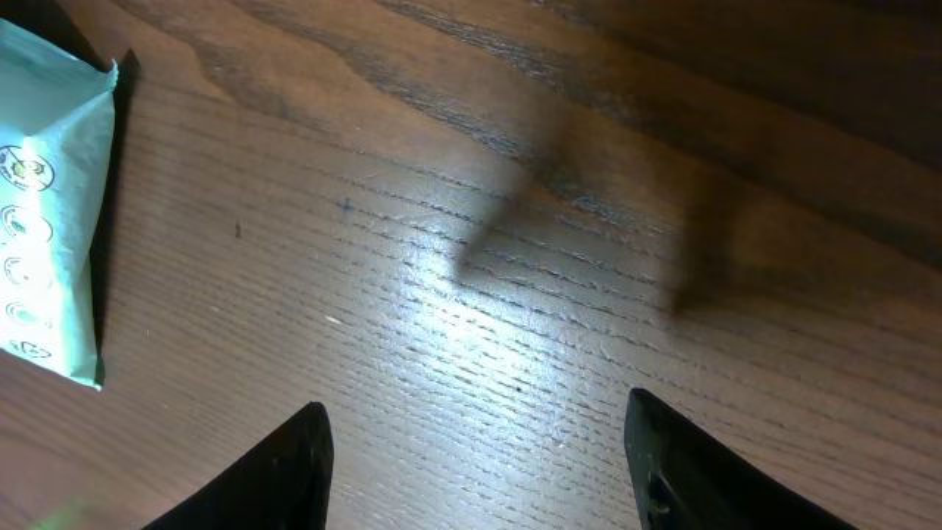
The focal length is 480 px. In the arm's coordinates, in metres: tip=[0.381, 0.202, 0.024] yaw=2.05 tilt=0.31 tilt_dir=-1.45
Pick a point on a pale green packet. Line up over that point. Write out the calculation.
Pale green packet: pixel (56, 103)
Where the gripper would land: (505, 355)
Error right in the picture ≈ -0.119 m
Error up in the picture ≈ 0.063 m
Picture right, in the arm's axes = (cos(yaw), sin(yaw)) = (cos(2.05), sin(2.05)) = (-0.461, 0.887)
Picture up, in the arm's axes = (-sin(yaw), cos(yaw)) = (-0.887, -0.461)
Move = error right * picture right + error up * picture up = -0.119 * (-0.461, 0.887) + 0.063 * (-0.887, -0.461) = (-0.001, -0.135) m
New position = tip + move = (0.381, 0.202) + (-0.001, -0.135) = (0.380, 0.067) m
Distance to move = sqrt((-0.001)^2 + (-0.135)^2) = 0.135 m
Lined up to begin with (within 0.02 m)? 0.135 >= 0.02, so no
